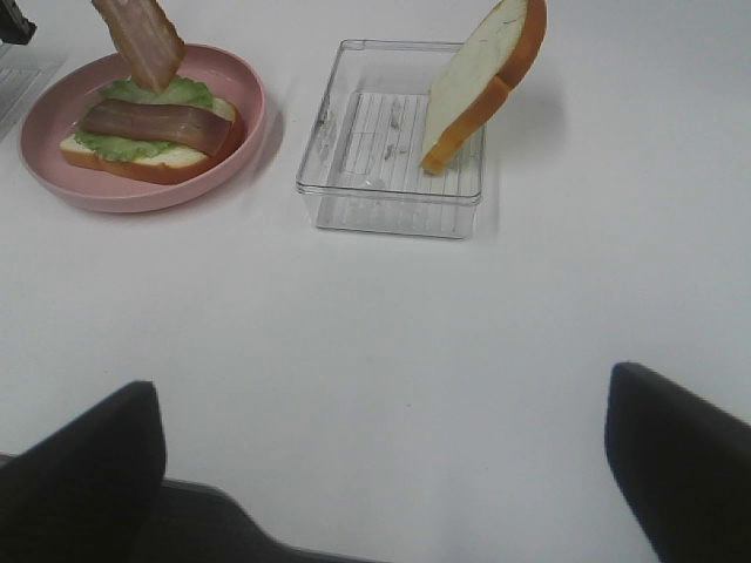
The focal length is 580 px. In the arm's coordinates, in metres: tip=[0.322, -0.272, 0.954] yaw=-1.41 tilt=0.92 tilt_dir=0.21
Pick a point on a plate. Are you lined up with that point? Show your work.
Plate: at (95, 190)
Spot straight below the gripper: (389, 543)
Gap right in the image: about -0.235 m
Gap up in the image: about 0.264 m
Image right, in the arm's axes = (cos(yaw), sin(yaw)) = (cos(-1.41), sin(-1.41)) = (0.160, -0.987)
Image up, in the arm's axes = (-sin(yaw), cos(yaw)) = (0.987, 0.160)
Move = gap right * image right + gap up * image up = -0.235 * (0.160, -0.987) + 0.264 * (0.987, 0.160) = (0.223, 0.274) m
Target = tip + move = (0.322, -0.272) + (0.223, 0.274) = (0.545, 0.002) m
Length of the move = sqrt(0.223^2 + 0.274^2) = 0.353 m
Lined up (within 0.02 m)? 0.353 >= 0.02, so no
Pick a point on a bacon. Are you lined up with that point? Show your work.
Bacon: at (144, 35)
Spot straight below the gripper: (389, 543)
Gap right in the image: about -0.169 m
Gap up in the image: about 0.323 m
Image right, in the arm's axes = (cos(yaw), sin(yaw)) = (cos(-1.41), sin(-1.41)) = (0.160, -0.987)
Image up, in the arm's axes = (-sin(yaw), cos(yaw)) = (0.987, 0.160)
Move = gap right * image right + gap up * image up = -0.169 * (0.160, -0.987) + 0.323 * (0.987, 0.160) = (0.292, 0.218) m
Target = tip + move = (0.322, -0.272) + (0.292, 0.218) = (0.614, -0.054) m
Length of the move = sqrt(0.292^2 + 0.218^2) = 0.364 m
Lined up (within 0.02 m)? 0.364 >= 0.02, so no
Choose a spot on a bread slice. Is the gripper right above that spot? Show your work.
Bread slice: at (494, 59)
Spot straight below the gripper: (389, 543)
Gap right in the image: about 0.079 m
Gap up in the image: about 0.301 m
Image right, in the arm's axes = (cos(yaw), sin(yaw)) = (cos(-1.41), sin(-1.41)) = (0.160, -0.987)
Image up, in the arm's axes = (-sin(yaw), cos(yaw)) = (0.987, 0.160)
Move = gap right * image right + gap up * image up = 0.079 * (0.160, -0.987) + 0.301 * (0.987, 0.160) = (0.310, -0.030) m
Target = tip + move = (0.322, -0.272) + (0.310, -0.030) = (0.632, -0.302) m
Length of the move = sqrt(0.310^2 + (-0.030)^2) = 0.311 m
Lined up (within 0.02 m)? 0.311 >= 0.02, so no
